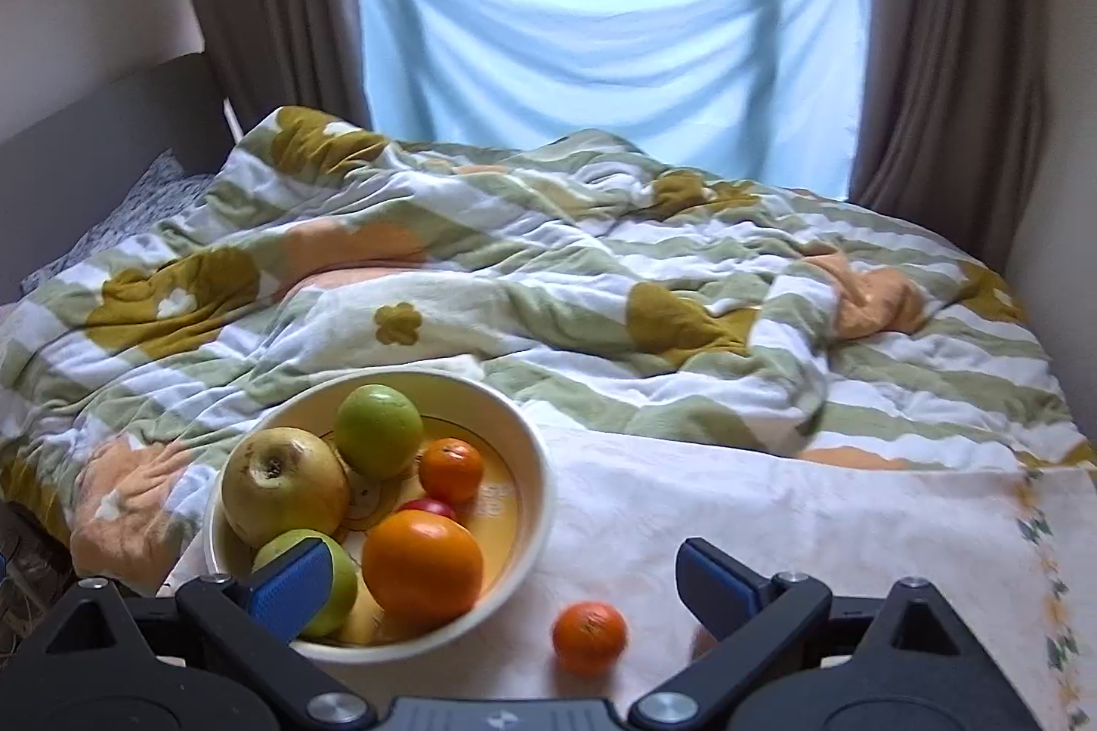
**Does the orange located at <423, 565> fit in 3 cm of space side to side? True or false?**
False.

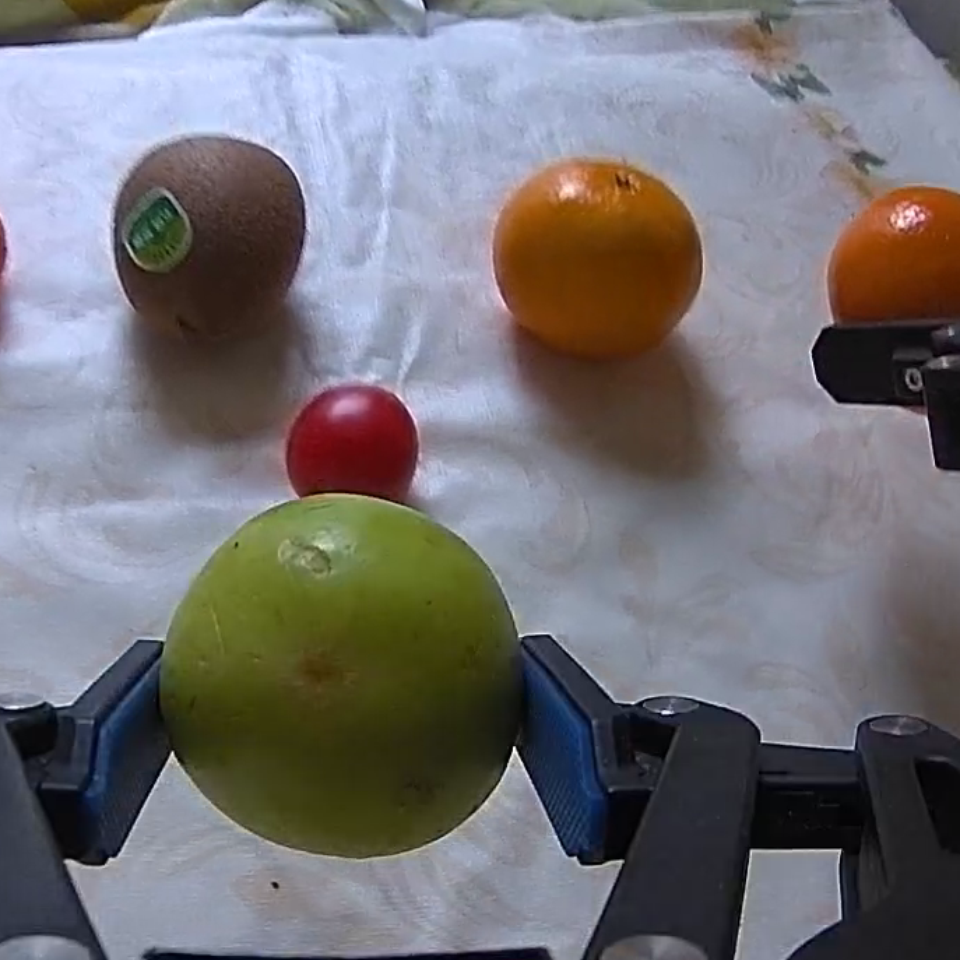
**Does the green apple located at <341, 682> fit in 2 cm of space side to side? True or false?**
False.

